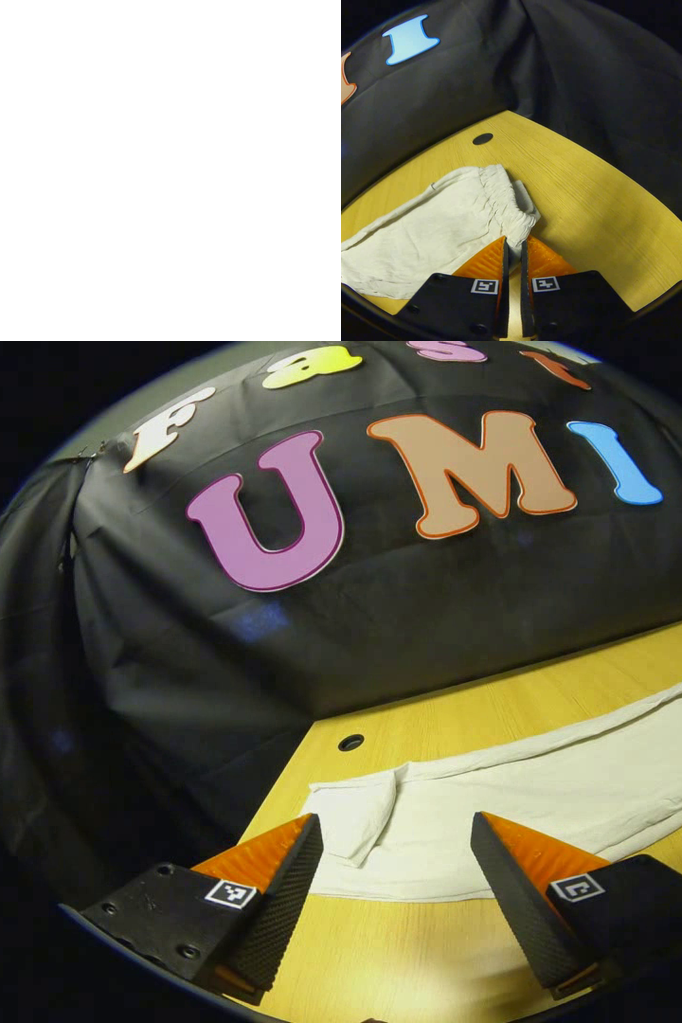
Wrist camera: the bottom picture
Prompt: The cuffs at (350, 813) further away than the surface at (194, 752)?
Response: No

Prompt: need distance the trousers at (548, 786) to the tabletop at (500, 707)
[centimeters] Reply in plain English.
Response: The segment joining the trousers at (548, 786) and the tabletop at (500, 707) has a length of 23.1 centimeters.

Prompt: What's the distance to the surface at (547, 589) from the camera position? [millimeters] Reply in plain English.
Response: The distance from the camera to the surface at (547, 589) is 427 millimeters.

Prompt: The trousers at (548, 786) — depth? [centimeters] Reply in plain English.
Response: From the lens, the trousers at (548, 786) is about 24.8 centimeters away.

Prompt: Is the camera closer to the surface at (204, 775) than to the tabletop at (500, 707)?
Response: No

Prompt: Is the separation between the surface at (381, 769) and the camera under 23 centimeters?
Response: No

